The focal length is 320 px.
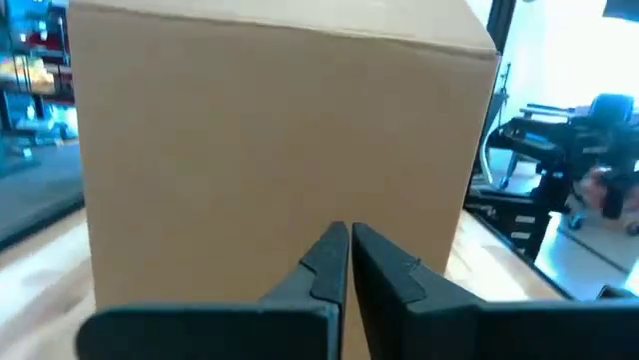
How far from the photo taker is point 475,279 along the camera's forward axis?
42.2 cm

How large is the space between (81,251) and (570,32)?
351.4 cm

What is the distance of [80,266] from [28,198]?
2424mm

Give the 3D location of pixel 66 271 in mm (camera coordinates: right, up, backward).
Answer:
(-277, -95, -347)

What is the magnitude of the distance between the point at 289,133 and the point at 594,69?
347.8cm

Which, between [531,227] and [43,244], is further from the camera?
[531,227]

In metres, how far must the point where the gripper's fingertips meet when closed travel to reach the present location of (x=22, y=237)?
0.497

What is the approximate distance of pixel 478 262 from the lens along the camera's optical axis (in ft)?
1.512

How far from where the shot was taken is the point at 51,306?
0.298 meters

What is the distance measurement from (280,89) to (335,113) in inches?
1.19

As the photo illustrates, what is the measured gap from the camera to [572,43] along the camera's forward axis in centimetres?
265.1

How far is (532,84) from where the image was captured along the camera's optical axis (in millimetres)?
2788

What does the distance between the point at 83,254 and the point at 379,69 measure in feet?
1.339

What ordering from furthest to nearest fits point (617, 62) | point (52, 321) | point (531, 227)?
point (617, 62), point (531, 227), point (52, 321)

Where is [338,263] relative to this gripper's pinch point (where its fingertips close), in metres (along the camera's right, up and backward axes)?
(-0.006, 0.001, 0.036)

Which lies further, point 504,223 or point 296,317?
point 504,223

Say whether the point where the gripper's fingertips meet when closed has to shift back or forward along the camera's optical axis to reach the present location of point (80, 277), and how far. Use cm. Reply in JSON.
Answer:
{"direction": "forward", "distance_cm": 23.2}

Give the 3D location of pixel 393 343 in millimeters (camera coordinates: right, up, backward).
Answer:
(14, -32, -64)

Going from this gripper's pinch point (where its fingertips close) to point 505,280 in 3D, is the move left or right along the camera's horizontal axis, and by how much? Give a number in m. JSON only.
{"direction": "right", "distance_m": 0.235}

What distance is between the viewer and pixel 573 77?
269.4cm

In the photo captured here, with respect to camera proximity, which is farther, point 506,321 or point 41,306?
point 41,306

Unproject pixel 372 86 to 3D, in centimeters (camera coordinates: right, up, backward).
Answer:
(2.5, 4.8, -16.0)

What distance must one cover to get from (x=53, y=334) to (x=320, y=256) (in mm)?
317

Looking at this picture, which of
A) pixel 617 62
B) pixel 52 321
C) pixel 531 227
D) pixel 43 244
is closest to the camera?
pixel 52 321

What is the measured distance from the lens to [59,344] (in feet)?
0.862

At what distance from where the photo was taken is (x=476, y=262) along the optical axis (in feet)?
1.509

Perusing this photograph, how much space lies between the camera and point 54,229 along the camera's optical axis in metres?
0.428
